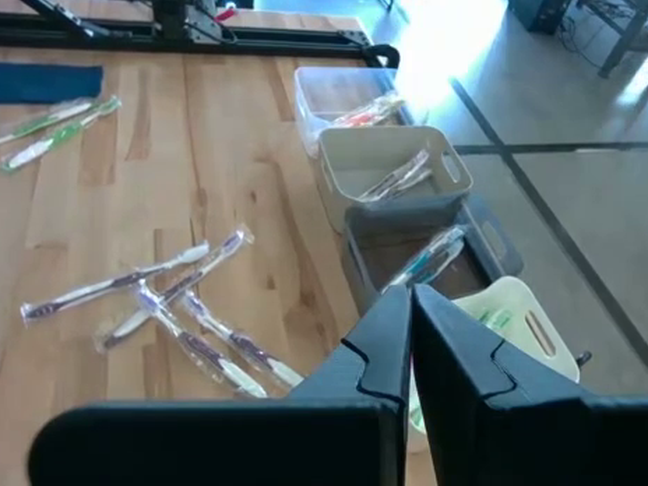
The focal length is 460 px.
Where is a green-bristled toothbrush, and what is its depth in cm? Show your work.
Location: (17, 159)
Edge pixels: (0, 169), (119, 102)
Size in pixels = √((119 - 0)² + (169 - 102)²) = 137 px
Actual size ≈ 18.6 cm
Depth = focal length × actual size / size in pixels = 460 × 18.6 / 137 = 62.5 cm
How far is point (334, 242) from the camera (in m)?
0.605
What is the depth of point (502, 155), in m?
2.298
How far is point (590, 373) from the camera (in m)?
1.553
